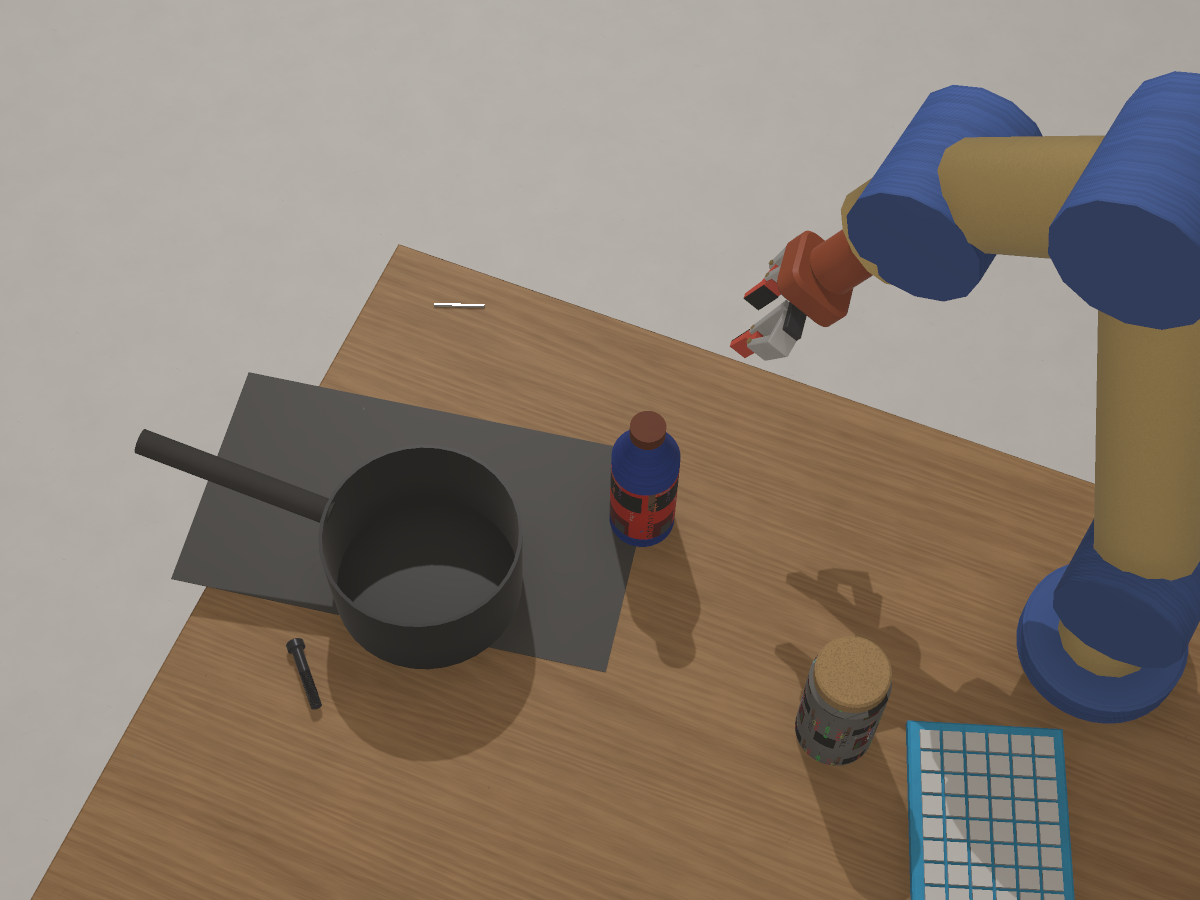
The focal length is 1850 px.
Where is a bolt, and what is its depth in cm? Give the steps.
Pixel: (304, 671)
Edges: (292, 639), (320, 706)
Size in the image = √((320 - 292)² + (706 - 639)²) = 73 px
Real size ≈ 6.4 cm
Distance from the camera = focal length · real size / size in the image = 1850 · 6.4 / 73 = 162.2 cm
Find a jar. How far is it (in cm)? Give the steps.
Pixel: (843, 700)
Edges: (804, 689), (882, 712)
Size in the image = √((882 - 804)² + (712 - 689)²) = 81 px
Real size ≈ 6.4 cm
Distance from the camera = focal length · real size / size in the image = 1850 · 6.4 / 81 = 146.2 cm
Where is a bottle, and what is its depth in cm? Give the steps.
Pixel: (644, 481)
Edges: (611, 477), (677, 480)
Size in the image = √((677 - 611)² + (480 - 477)²) = 66 px
Real size ≈ 5.5 cm
Distance from the camera = focal length · real size / size in the image = 1850 · 5.5 / 66 = 154.2 cm
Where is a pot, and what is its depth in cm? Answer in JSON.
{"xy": [399, 545], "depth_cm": 164.0}
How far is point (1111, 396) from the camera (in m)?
1.256
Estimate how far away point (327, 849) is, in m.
1.509
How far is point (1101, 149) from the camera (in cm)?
112.9
